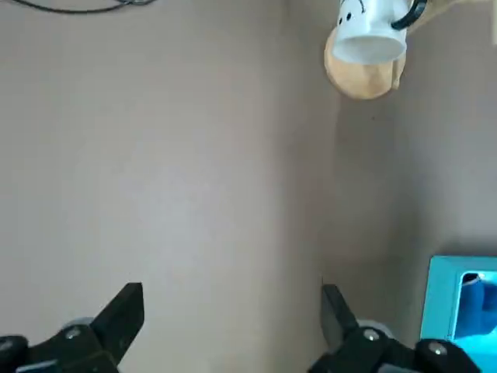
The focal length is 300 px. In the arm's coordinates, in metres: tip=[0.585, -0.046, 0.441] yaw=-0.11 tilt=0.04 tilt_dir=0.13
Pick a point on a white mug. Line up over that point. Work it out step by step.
White mug: pixel (371, 26)
Spot straight below the gripper: (240, 190)
Gap right in the picture ~ 0.162 m
Gap up in the picture ~ 0.223 m
Picture right, in the arm's axes = (cos(yaw), sin(yaw)) = (cos(-0.11), sin(-0.11)) = (0.994, -0.110)
Picture up, in the arm's axes = (-sin(yaw), cos(yaw)) = (0.110, 0.994)
Move = gap right * picture right + gap up * picture up = 0.162 * (0.994, -0.110) + 0.223 * (0.110, 0.994) = (0.186, 0.204) m
Target = tip + move = (0.585, -0.046) + (0.186, 0.204) = (0.771, 0.158) m
Distance to move = sqrt(0.186**2 + 0.204**2) = 0.276 m
Lined up to begin with (within 0.02 m)? 0.276 >= 0.02, so no
